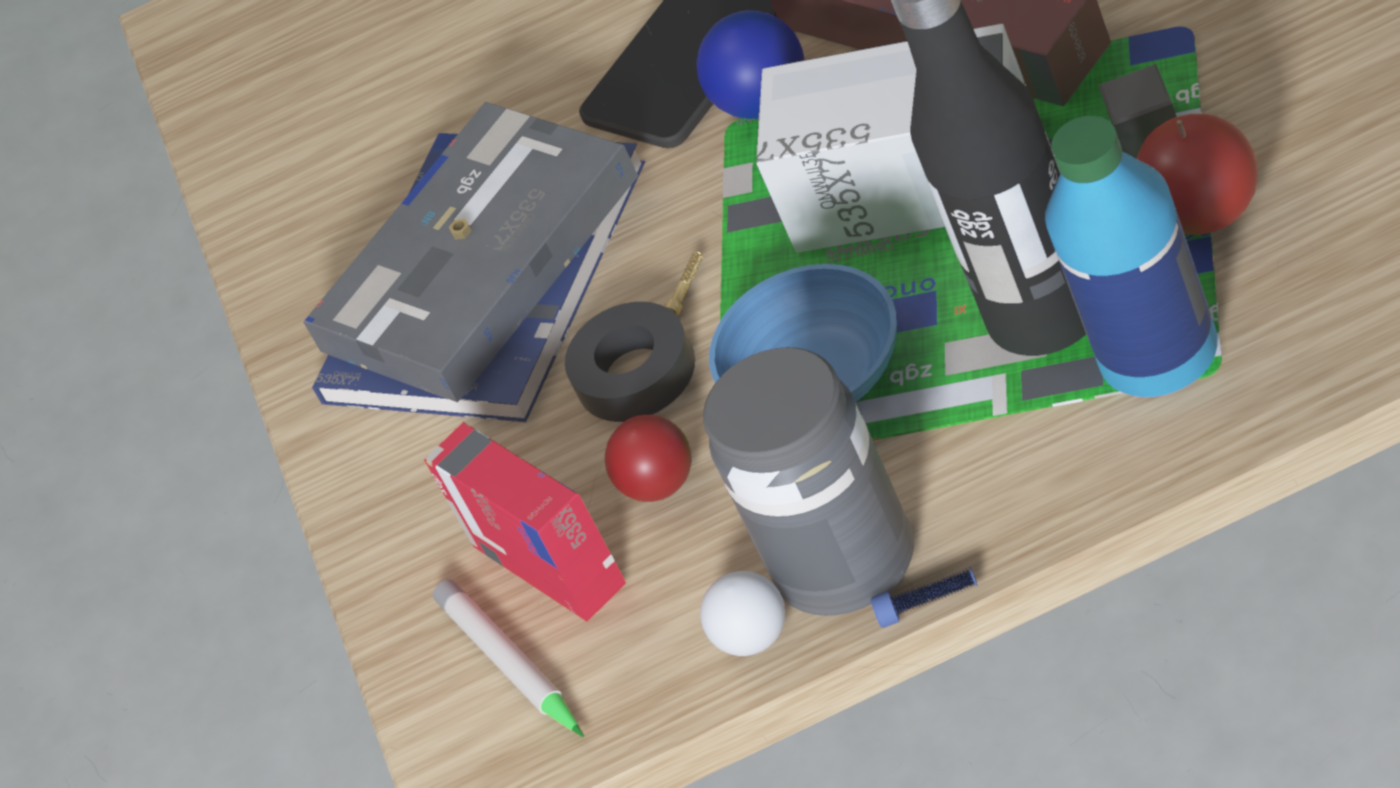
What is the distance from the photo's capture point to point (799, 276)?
2.04 m

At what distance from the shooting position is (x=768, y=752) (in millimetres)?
2997

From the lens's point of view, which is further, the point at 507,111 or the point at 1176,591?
the point at 1176,591

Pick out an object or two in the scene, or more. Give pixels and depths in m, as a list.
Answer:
- ball (742, 613): 1.897 m

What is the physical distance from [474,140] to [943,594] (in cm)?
41.2

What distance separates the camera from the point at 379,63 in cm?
228.3

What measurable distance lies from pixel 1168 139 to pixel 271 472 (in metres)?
1.50

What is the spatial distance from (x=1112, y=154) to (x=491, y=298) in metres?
0.37

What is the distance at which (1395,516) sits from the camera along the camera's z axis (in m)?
2.96

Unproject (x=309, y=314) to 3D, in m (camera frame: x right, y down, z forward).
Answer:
(-0.202, -0.041, 2.109)

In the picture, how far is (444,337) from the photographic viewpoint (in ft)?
6.78

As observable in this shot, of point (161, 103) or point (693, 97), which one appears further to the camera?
point (161, 103)

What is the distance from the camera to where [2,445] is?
3464 millimetres

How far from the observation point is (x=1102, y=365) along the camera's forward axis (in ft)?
6.40

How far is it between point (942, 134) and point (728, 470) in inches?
7.29

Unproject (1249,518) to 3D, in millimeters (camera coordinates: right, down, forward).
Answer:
(403, 91, 2997)

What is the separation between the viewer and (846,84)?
2049 mm

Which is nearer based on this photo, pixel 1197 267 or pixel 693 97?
pixel 1197 267
